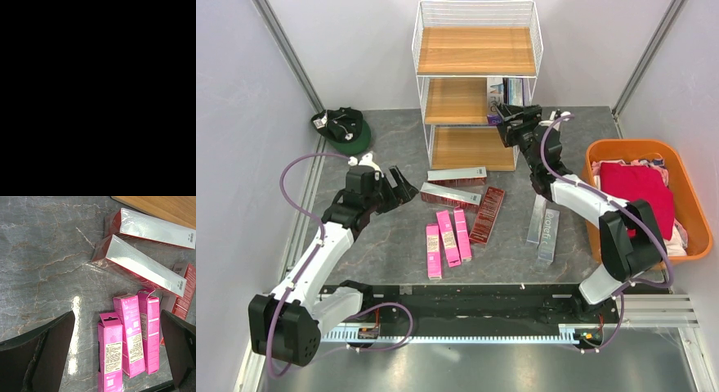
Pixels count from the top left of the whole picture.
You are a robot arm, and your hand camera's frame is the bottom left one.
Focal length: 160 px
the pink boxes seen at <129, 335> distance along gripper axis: 5.1 cm.
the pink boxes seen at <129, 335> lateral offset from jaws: Right: 2.2 cm.
